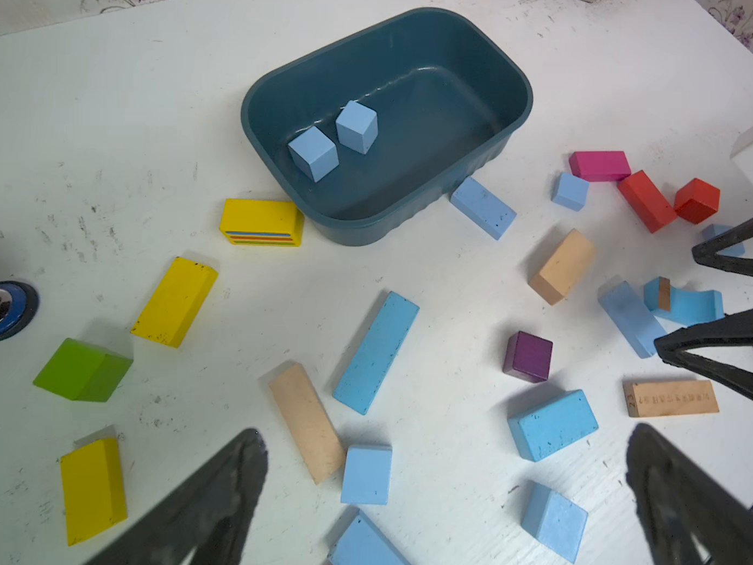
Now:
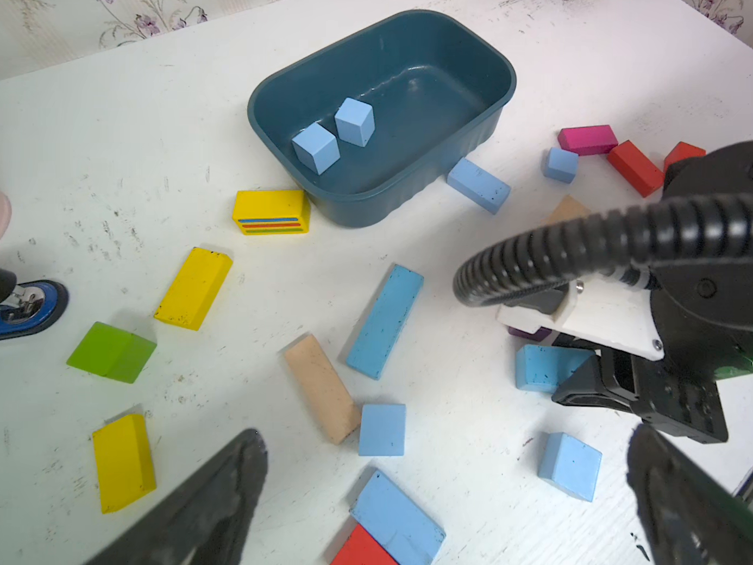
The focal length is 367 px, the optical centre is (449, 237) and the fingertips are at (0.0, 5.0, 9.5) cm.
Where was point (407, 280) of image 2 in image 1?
[401, 309]
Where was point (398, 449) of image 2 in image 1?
[381, 495]
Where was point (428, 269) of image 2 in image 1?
[424, 297]
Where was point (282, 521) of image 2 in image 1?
[258, 560]
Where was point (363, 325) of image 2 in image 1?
[353, 355]
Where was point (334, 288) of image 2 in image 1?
[325, 311]
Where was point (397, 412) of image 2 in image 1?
[383, 454]
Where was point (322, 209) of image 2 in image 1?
[316, 225]
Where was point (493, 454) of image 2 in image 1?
[477, 500]
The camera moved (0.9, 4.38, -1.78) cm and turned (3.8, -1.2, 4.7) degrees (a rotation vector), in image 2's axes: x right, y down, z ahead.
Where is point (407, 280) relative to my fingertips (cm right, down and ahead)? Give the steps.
In image 1: (401, 309)
Lens distortion: small
Without the rotation = (401, 309) rotated by (-3.8, 1.2, -4.7) degrees = (415, 338)
Parallax in y = 338 - 280 = 58 px
Pixels from centre = 338 - 237 = 101 px
Depth = (focal length * move down - pixels from centre * move ahead) / parallax = (367 * 4.38 - 101 * (-1.78)) / 58 = (1607.46 - (-179.78)) / 58 = 1787.24 / 58 = 30.8 cm
Right of the camera ~ -3.5 cm
Down from the camera ~ 3.4 cm
Offset = (right, down, depth) - fingertips = (-3.5, 3.4, 30.8) - (0.0, 5.0, 9.5) = (-3.5, -1.6, 21.3) cm
Between the fingers? no
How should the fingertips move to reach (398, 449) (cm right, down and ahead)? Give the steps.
In image 1: (381, 495)
Lens distortion: small
Without the rotation = (381, 495) rotated by (-3.8, 1.2, -4.7) degrees = (409, 537)
Parallax in y = 537 - 449 = 88 px
Pixels from centre = 537 - 237 = 300 px
Depth = (focal length * move down - pixels from centre * move ahead) / parallax = (367 * 4.38 - 300 * (-1.78)) / 88 = (1607.46 - (-534)) / 88 = 2141.46 / 88 = 24.3 cm
Right of the camera ~ -3.4 cm
Down from the camera ~ 13.1 cm
Offset = (right, down, depth) - fingertips = (-3.4, 13.1, 24.3) - (0.0, 5.0, 9.5) = (-3.4, 8.1, 14.8) cm
Between the fingers? no
